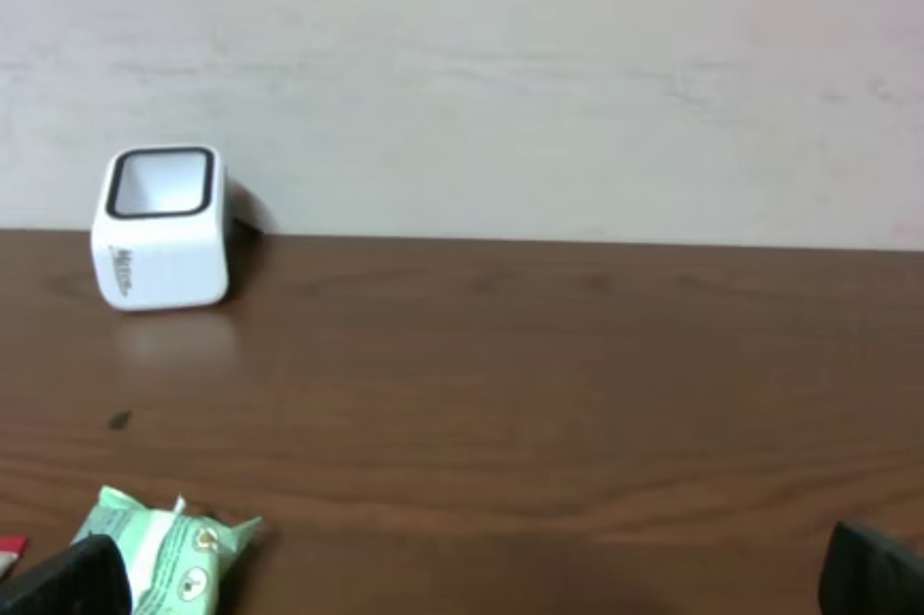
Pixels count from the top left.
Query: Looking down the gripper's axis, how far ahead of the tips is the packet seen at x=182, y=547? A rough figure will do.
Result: 0.14 meters or so.
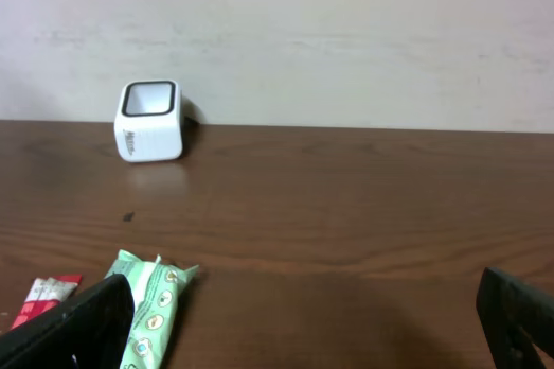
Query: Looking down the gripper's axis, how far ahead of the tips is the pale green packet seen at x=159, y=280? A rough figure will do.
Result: 0.13 meters or so.
